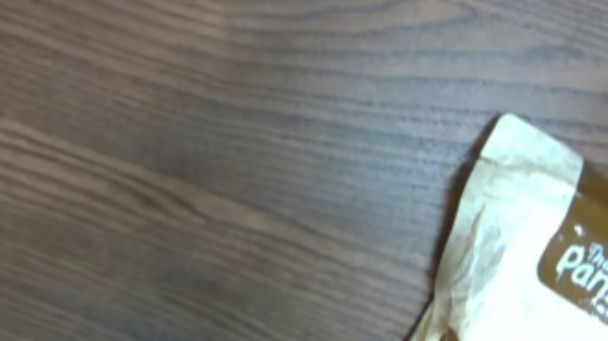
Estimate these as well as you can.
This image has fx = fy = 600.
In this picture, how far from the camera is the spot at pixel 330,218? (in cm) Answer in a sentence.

The spot at pixel 330,218 has a depth from the camera of 28.8 centimeters.

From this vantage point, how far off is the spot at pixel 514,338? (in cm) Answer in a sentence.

From the lens, the spot at pixel 514,338 is about 25.8 centimeters away.

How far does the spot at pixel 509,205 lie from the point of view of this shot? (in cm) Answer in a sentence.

From the look of it, the spot at pixel 509,205 is 26.2 centimeters from the camera.

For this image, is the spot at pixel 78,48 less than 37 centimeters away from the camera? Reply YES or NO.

YES.

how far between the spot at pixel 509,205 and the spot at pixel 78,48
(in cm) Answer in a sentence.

A straight line from the spot at pixel 509,205 to the spot at pixel 78,48 would be 21.4 centimeters long.

